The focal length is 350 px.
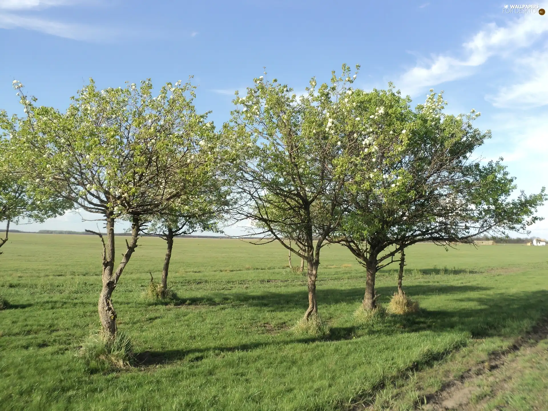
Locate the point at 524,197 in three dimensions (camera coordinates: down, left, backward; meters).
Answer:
(-0.43, -13.37, -18.48)

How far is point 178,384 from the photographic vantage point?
33.2 feet

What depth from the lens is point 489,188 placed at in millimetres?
16594

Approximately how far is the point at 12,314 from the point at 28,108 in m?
12.1

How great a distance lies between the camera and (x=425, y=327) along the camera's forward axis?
60.5 feet

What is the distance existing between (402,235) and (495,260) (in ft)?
250

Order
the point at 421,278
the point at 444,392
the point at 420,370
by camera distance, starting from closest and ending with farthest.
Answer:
the point at 444,392 < the point at 420,370 < the point at 421,278

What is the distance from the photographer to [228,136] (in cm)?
1410

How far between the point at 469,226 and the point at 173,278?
1185 inches

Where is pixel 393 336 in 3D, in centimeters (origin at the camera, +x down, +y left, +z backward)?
(612, -561, -1622)

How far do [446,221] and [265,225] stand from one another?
9827mm

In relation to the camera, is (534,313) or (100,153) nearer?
(100,153)

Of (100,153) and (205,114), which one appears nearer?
(100,153)

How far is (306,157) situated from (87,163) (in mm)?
8700

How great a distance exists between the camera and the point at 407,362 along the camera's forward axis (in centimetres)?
1197

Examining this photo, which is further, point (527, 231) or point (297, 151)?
point (527, 231)

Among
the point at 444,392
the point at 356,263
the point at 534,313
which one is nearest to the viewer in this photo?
the point at 444,392

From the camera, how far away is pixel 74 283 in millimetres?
31672

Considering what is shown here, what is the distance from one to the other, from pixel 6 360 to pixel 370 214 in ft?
47.7

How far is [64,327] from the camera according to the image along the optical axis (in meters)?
16.8

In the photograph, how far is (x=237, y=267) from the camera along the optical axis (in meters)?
54.7

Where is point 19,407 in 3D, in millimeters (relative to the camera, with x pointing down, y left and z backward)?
(5010, 6304, -8570)

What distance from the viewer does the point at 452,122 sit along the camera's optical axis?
1800 cm
